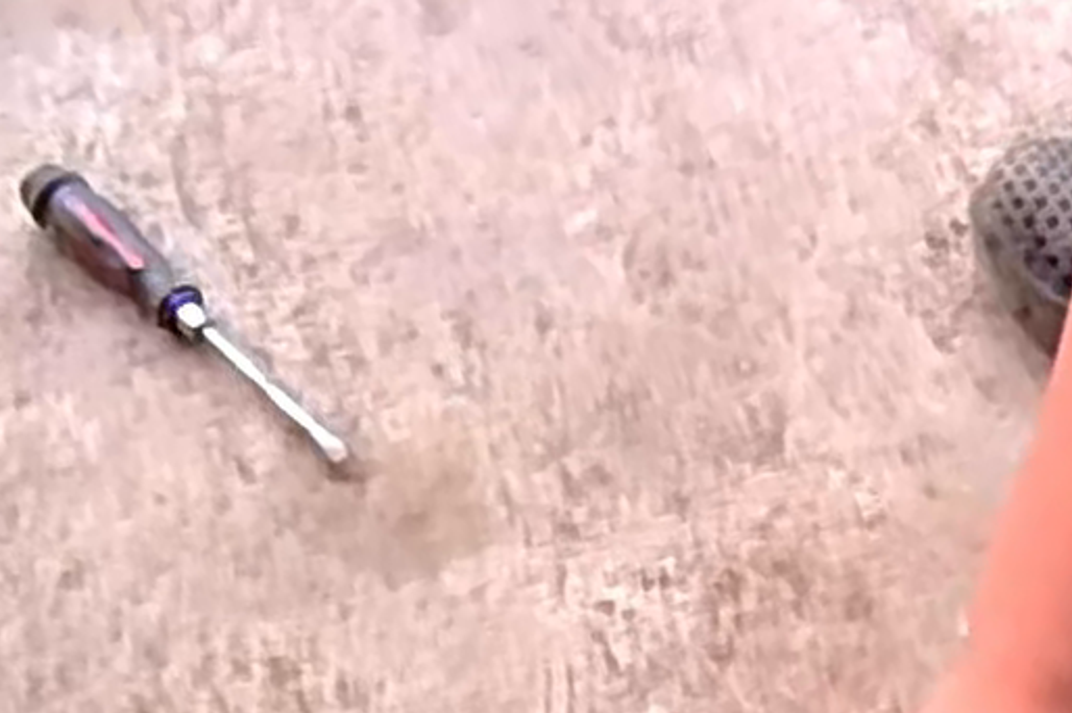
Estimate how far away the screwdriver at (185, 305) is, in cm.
63.7
